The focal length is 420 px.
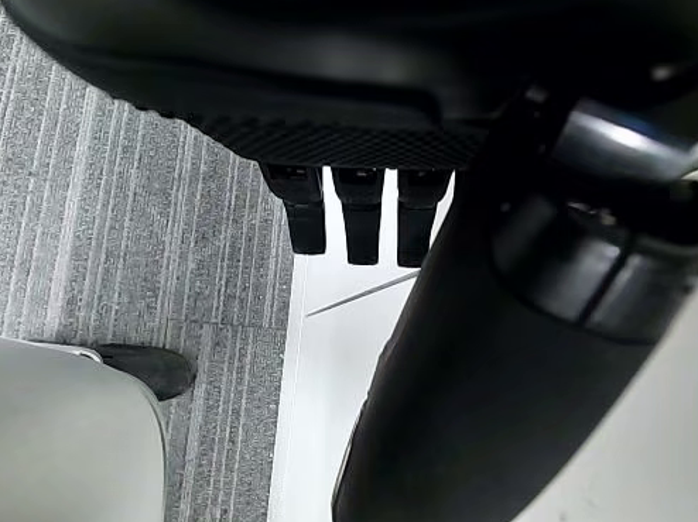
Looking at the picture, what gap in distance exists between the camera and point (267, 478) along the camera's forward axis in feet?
1.845

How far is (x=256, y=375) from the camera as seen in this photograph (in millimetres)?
580

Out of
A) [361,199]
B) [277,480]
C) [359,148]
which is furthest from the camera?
[277,480]

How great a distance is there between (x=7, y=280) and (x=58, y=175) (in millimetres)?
136

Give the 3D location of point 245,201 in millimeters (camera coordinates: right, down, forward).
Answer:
(-143, -83, 620)

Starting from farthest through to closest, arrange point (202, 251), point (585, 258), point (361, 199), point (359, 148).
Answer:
point (202, 251)
point (361, 199)
point (359, 148)
point (585, 258)

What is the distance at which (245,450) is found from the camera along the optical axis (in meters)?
0.560

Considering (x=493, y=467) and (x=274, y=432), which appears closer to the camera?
(x=493, y=467)

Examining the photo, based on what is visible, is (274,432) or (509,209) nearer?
(509,209)

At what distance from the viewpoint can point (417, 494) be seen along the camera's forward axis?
63 millimetres

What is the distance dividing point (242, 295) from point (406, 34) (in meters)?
0.574

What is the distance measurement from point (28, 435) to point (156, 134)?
526mm

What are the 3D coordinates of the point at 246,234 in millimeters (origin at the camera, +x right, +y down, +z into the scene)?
(-140, -36, 612)

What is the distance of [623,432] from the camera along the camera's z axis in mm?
103

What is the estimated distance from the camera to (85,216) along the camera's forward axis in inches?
22.06

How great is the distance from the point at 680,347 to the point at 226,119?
10.9 centimetres

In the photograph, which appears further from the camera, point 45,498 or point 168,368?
point 168,368

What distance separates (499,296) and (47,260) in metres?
0.620

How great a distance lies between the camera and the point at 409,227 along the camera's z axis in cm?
15.0

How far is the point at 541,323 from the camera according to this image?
43mm

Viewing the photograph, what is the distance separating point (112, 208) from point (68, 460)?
1.583 feet

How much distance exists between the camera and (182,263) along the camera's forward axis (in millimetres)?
581

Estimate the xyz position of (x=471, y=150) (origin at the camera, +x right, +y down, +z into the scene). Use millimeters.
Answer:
(22, -20, 74)
